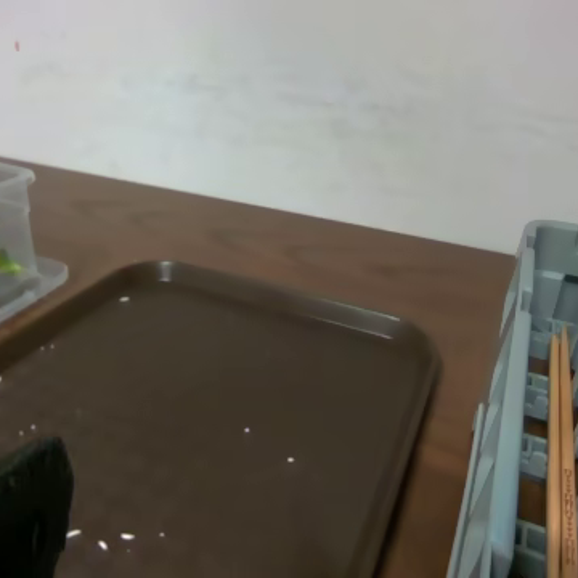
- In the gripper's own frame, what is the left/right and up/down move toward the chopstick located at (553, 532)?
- right by 4.6 inches / down by 5.9 inches
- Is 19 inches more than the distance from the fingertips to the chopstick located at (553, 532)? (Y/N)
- Y
